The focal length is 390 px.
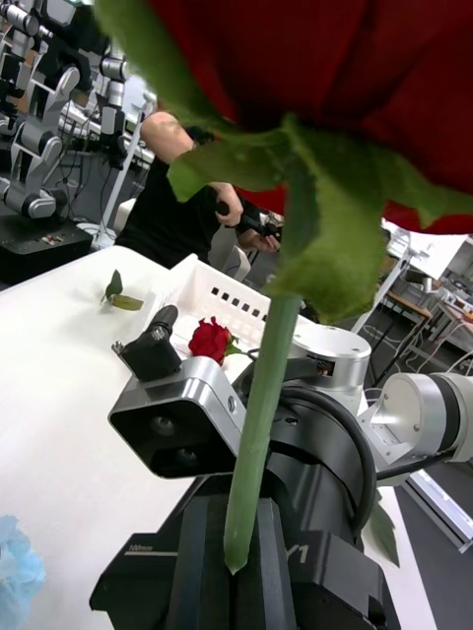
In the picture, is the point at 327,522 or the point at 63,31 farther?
the point at 63,31

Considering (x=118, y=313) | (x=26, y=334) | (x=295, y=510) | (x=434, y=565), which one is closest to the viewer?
(x=295, y=510)

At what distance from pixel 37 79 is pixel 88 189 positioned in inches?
66.64

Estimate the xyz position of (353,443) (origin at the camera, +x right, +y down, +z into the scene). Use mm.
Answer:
(65, 70, 210)

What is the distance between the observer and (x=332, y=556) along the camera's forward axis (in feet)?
0.434

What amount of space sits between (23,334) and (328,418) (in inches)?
19.47

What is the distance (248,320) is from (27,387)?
487 millimetres

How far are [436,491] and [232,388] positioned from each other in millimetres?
2326

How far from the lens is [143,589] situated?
0.152 metres

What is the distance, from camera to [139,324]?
0.627 metres

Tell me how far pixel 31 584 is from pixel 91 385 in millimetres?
291

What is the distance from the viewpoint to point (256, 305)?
0.851 meters

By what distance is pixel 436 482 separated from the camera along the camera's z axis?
7.424 ft

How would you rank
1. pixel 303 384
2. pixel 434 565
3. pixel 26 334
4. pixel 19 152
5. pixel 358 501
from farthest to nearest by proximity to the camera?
1. pixel 19 152
2. pixel 434 565
3. pixel 26 334
4. pixel 303 384
5. pixel 358 501

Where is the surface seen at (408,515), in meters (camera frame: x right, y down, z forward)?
(0.866, 0.998, 1.905)

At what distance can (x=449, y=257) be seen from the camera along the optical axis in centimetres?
259.4

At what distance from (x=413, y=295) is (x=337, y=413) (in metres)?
3.077

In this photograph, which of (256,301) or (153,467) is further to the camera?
(256,301)

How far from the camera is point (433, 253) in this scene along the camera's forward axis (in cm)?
258.8

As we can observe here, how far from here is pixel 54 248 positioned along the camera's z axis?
6.975ft

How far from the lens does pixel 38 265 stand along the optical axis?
81.08 inches

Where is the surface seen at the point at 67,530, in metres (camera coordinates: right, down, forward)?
(-0.156, 0.201, 0.357)

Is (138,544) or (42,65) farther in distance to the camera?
(42,65)
